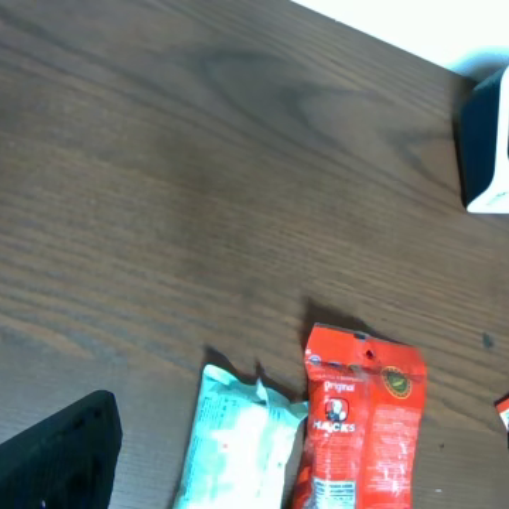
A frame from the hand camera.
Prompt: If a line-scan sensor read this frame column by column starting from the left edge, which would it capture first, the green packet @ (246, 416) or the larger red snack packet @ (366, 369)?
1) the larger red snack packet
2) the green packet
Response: 2

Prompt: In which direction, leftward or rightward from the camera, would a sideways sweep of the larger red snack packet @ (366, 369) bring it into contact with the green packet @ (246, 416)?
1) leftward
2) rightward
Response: 1

